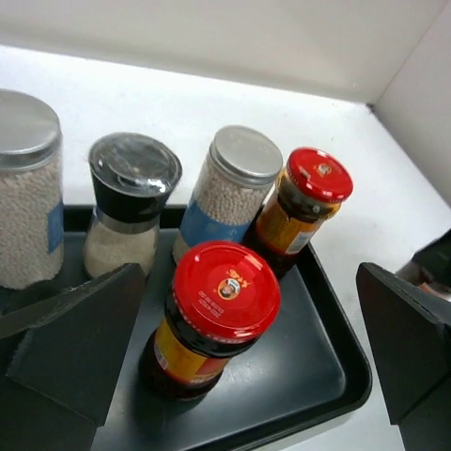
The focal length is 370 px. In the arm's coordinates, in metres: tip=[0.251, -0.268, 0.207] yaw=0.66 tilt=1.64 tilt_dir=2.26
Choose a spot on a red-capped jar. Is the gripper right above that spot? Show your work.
Red-capped jar: at (224, 300)
Going straight down, the gripper lands at: (153, 413)
Error right in the picture ≈ 0.010 m
Error up in the picture ≈ 0.025 m
Picture right, in the arm's axes = (cos(yaw), sin(yaw)) = (cos(0.66), sin(0.66)) = (0.790, 0.613)
Picture up, in the arm's axes = (-sin(yaw), cos(yaw)) = (-0.613, 0.790)
Move = error right × picture right + error up × picture up = 0.010 × (0.790, 0.613) + 0.025 × (-0.613, 0.790) = (-0.007, 0.026) m
Goal = tip + move = (0.251, -0.268) + (-0.007, 0.026) = (0.244, -0.242) m
Distance to move = √((-0.007)² + 0.026²) = 0.027 m
Lined up (within 0.02 m)? 0.027 ≥ 0.02, so no
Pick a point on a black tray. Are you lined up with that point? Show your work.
Black tray: at (305, 375)
Going straight down, the gripper lands at: (153, 413)
Error right in the picture ≈ 0.135 m
Error up in the picture ≈ 0.050 m
Picture right, in the arm's axes = (cos(yaw), sin(yaw)) = (cos(0.66), sin(0.66)) = (0.790, 0.613)
Picture up, in the arm's axes = (-sin(yaw), cos(yaw)) = (-0.613, 0.790)
Move = error right × picture right + error up × picture up = 0.135 × (0.790, 0.613) + 0.050 × (-0.613, 0.790) = (0.076, 0.122) m
Goal = tip + move = (0.251, -0.268) + (0.076, 0.122) = (0.327, -0.146) m
Distance to move = √(0.076² + 0.122²) = 0.144 m
Lined up (within 0.02 m)? 0.144 ≥ 0.02, so no
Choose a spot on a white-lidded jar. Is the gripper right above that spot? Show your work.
White-lidded jar: at (13, 131)
Going straight down, the gripper lands at: (153, 413)
Error right in the picture ≈ -0.128 m
Error up in the picture ≈ 0.093 m
Picture right, in the arm's axes = (cos(yaw), sin(yaw)) = (cos(0.66), sin(0.66)) = (0.790, 0.613)
Picture up, in the arm's axes = (-sin(yaw), cos(yaw)) = (-0.613, 0.790)
Move = error right × picture right + error up × picture up = -0.128 × (0.790, 0.613) + 0.093 × (-0.613, 0.790) = (-0.158, -0.005) m
Goal = tip + move = (0.251, -0.268) + (-0.158, -0.005) = (0.093, -0.273) m
Distance to move = √((-0.158)² + (-0.005)²) = 0.158 m
Lined up (within 0.02 m)? 0.158 ≥ 0.02, so no
